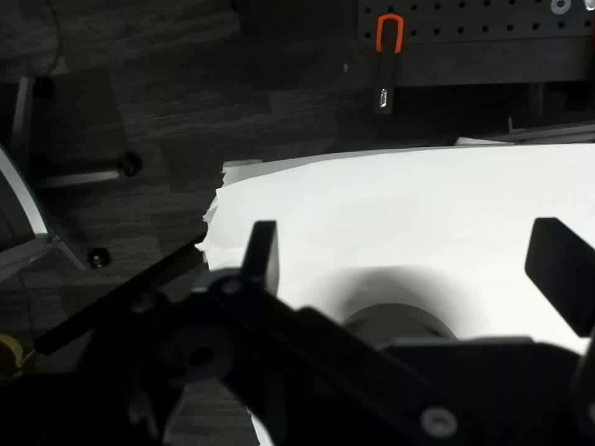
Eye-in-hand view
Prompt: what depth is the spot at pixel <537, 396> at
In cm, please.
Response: 8.0 centimeters

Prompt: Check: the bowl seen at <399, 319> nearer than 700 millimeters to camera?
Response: Yep

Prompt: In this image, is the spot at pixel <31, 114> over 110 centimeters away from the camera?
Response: Yep

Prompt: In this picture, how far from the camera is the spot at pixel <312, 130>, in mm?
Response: 1359 millimeters

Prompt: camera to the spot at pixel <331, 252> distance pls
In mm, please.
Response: 504 millimeters

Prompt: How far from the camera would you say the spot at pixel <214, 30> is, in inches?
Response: 53.6 inches

